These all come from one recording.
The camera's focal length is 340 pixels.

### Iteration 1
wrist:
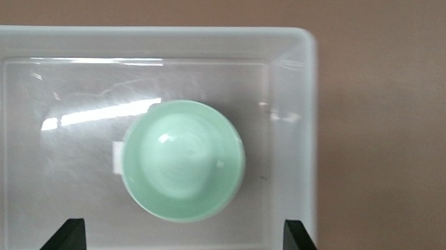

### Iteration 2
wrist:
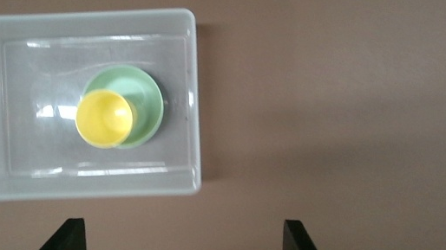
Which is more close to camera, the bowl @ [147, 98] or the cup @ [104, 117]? The cup
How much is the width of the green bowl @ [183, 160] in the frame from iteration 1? 130 millimetres
